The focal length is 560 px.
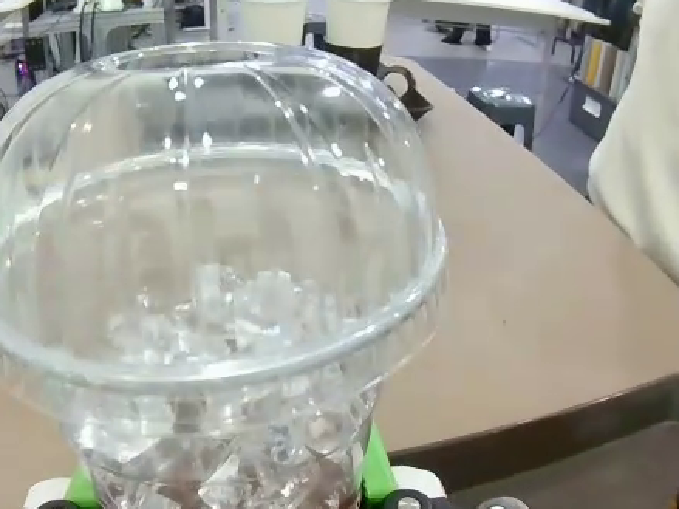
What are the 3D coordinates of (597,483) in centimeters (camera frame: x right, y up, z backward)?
(15.5, -13.3, -28.9)

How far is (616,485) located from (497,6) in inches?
81.39

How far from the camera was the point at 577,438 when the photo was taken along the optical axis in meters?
0.305

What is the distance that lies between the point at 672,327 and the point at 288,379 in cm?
44.1

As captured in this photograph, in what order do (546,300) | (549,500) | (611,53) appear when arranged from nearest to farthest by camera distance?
(549,500), (546,300), (611,53)

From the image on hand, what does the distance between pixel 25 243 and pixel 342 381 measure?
0.191ft

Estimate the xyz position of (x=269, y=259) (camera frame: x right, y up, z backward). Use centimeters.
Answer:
(-1.1, -0.1, -9.1)

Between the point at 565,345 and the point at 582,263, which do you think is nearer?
the point at 565,345

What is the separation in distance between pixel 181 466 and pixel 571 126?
149.85 inches

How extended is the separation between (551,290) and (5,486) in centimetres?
42.4

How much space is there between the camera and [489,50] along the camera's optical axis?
4.829 metres

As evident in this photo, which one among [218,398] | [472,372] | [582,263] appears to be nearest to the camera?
[218,398]

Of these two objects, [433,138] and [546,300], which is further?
[433,138]

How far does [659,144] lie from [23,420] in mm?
644

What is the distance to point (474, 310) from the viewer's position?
42.1 cm

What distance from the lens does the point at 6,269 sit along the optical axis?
83 millimetres

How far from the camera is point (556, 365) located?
374mm

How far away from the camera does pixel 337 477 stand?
102 millimetres

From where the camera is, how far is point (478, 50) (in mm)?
4813

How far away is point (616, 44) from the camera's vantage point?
287.9cm

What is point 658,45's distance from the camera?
52.6 centimetres

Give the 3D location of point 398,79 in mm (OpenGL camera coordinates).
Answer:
(94, 271, -842)
